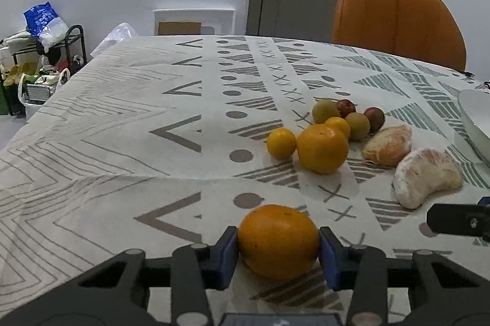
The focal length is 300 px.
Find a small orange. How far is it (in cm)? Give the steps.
Position in the image: (281, 140)
Edge pixels: (281, 127), (281, 159)
Apparent size = 159 - 127 = 32 px
Physical size ≈ 2.5 cm
Distance from the camera = focal length * physical size / apparent size = 300 * 2.5 / 32 = 23.4 cm
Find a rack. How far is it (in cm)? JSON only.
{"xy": [72, 37], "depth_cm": 132.1}
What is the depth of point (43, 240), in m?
0.139
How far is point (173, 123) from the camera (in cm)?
24.4
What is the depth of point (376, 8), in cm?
70.1
